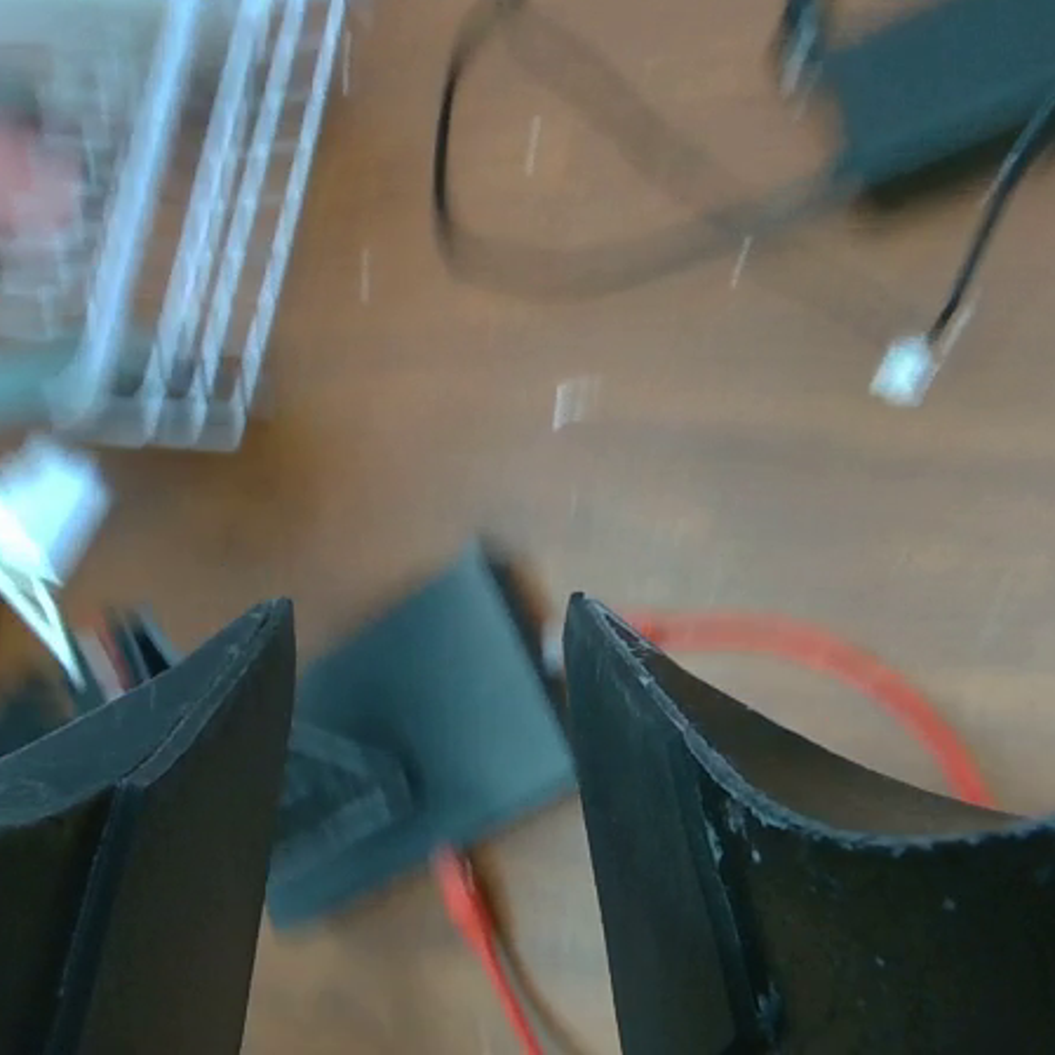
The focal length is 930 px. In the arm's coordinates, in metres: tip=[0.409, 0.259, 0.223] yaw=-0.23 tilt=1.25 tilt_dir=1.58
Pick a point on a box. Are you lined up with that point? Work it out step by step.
Box: pixel (452, 691)
Going straight down, the gripper lands at: (779, 705)
Error right in the picture ~ -0.113 m
Error up in the picture ~ 0.008 m
Picture right, in the arm's axes = (cos(yaw), sin(yaw)) = (cos(-0.23), sin(-0.23)) = (0.974, -0.228)
Picture up, in the arm's axes = (-sin(yaw), cos(yaw)) = (0.228, 0.974)
Move = error right * picture right + error up * picture up = -0.113 * (0.974, -0.228) + 0.008 * (0.228, 0.974) = (-0.108, 0.034) m
New position = tip + move = (0.409, 0.259) + (-0.108, 0.034) = (0.301, 0.293) m
Length of the move = sqrt((-0.108)**2 + 0.034**2) = 0.113 m
Lined up (within 0.02 m)? 0.113 >= 0.02, so no
